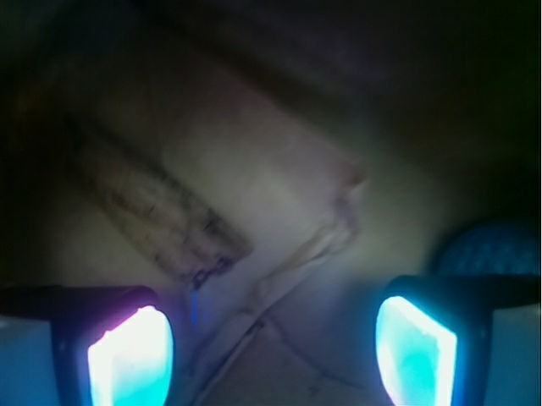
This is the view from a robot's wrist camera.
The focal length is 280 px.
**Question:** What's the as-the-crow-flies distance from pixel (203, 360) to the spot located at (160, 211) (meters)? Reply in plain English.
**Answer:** A straight line from pixel (203, 360) to the spot located at (160, 211) would be 0.05m long.

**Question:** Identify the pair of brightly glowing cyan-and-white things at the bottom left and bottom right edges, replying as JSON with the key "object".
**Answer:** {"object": "gripper fingers"}

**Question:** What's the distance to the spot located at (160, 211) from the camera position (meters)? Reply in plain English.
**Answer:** The distance between the camera and the spot located at (160, 211) comes out to 0.09m.

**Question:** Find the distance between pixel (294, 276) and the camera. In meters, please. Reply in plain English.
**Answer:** The estimated depth of pixel (294, 276) from the camera is 0.09m.

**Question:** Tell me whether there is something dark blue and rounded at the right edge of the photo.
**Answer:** Yes, there is.

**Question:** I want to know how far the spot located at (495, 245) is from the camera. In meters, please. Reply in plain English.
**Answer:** The spot located at (495, 245) lies at roughly 0.08m from the camera.

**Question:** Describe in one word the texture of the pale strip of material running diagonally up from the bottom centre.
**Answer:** Wrinkled

